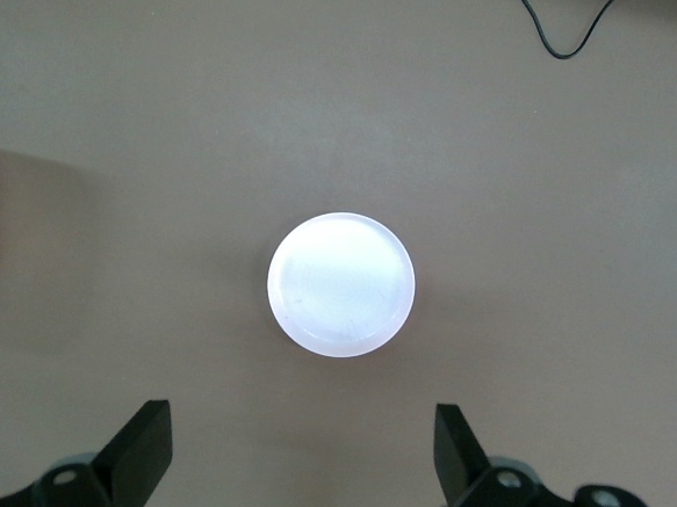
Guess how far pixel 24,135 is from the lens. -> 559 mm
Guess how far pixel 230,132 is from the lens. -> 557 mm
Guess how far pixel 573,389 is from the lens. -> 594 mm
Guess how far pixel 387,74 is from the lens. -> 546 mm
